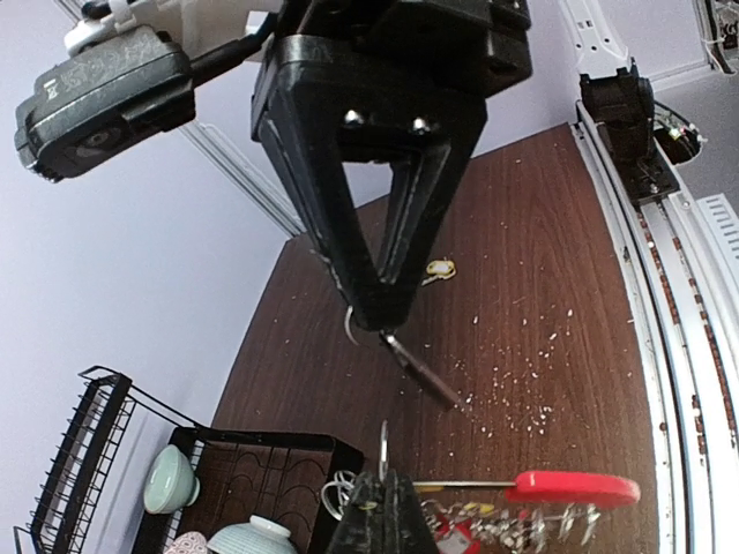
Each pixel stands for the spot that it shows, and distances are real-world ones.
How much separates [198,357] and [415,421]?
1.570 feet

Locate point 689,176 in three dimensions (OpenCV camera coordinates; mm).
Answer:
(389, -142, 369)

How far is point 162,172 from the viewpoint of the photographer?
0.710m

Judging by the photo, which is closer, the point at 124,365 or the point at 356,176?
the point at 124,365

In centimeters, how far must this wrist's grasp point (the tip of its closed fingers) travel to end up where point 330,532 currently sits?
31.1

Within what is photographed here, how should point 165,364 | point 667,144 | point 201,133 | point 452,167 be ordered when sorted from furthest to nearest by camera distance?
point 201,133
point 165,364
point 667,144
point 452,167

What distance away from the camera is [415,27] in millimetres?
82

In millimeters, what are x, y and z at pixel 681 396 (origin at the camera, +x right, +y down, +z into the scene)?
(262, 94, 260)

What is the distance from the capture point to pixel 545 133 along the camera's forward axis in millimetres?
605

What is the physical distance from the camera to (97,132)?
7.9cm

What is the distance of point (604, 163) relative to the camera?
479 mm

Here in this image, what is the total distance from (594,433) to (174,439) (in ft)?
2.095

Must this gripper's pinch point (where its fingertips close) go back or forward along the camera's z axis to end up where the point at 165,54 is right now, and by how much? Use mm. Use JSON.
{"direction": "back", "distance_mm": 17}

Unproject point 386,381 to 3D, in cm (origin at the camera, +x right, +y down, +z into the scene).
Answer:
(0.6, 11.7, 48.2)

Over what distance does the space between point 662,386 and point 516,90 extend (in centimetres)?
52.6

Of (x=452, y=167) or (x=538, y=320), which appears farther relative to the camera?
(x=538, y=320)

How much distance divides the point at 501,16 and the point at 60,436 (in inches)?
27.79

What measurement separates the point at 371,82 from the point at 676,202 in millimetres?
447

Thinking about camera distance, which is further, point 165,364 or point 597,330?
point 165,364

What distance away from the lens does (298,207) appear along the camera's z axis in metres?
0.118

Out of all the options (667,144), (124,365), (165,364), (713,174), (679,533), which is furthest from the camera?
(165,364)

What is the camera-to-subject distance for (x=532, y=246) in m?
0.475

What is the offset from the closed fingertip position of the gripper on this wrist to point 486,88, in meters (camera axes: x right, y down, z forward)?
(0.031, -0.113, 0.011)

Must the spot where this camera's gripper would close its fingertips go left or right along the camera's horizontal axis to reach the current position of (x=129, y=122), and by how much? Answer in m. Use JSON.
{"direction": "left", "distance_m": 0.068}

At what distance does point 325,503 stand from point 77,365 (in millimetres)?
475

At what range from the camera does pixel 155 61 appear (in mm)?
75

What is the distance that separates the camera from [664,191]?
37.6 cm
